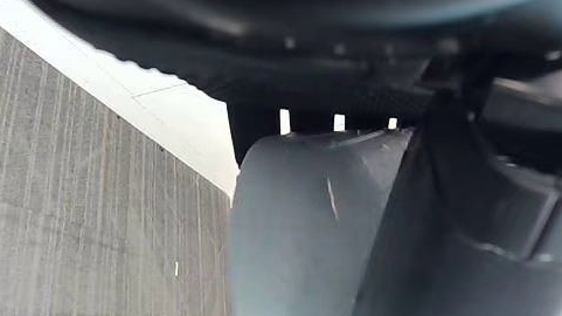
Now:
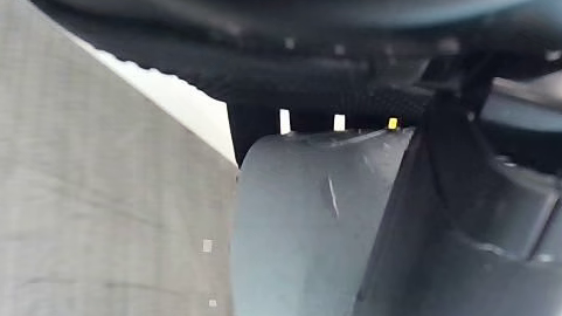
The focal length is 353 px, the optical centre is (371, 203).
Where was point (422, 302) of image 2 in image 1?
on the gripper
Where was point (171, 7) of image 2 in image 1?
on the gripper
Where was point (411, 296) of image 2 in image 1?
on the gripper
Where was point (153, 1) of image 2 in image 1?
on the gripper
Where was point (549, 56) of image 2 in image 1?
on the gripper
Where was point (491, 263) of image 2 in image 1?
on the gripper
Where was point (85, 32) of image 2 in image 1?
on the gripper
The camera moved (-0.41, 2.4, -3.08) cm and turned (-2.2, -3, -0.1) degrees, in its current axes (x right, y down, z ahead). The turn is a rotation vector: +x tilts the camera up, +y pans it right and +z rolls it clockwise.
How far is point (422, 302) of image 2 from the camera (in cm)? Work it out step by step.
In image 1: it moves with the camera, so can't triangulate
Estimated depth: about 6.1 cm
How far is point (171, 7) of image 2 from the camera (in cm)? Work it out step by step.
In image 1: it moves with the camera, so can't triangulate
Estimated depth: about 4.7 cm
